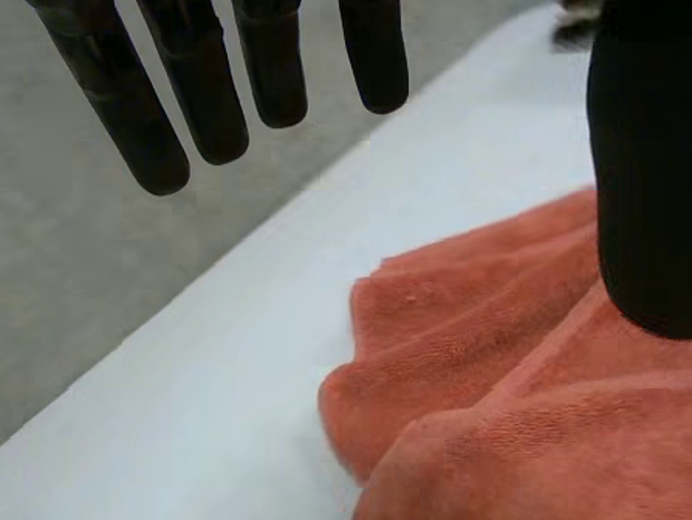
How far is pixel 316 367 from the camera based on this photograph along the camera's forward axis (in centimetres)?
42.1

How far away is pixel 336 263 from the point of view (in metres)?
0.540

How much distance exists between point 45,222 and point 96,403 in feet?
0.624

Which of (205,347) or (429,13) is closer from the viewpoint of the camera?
(205,347)

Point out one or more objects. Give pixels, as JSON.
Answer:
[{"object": "orange towel", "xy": [618, 482]}]

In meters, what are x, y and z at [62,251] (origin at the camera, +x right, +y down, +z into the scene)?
(-0.284, -0.008, 0.621)

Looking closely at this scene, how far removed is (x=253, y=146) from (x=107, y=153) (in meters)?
0.167

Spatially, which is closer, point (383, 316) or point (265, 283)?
point (383, 316)

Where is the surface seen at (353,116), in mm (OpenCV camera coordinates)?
(11, -191, 815)

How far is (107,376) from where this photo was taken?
589 mm

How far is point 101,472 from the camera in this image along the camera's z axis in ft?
1.465

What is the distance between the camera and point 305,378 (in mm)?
417

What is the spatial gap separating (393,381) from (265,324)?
194 mm

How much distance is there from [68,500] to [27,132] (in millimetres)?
345

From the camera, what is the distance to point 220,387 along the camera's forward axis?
462 mm

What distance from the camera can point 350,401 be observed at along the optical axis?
0.348 meters

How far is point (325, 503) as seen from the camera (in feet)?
1.037

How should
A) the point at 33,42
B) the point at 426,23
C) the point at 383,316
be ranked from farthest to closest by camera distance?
the point at 426,23
the point at 33,42
the point at 383,316
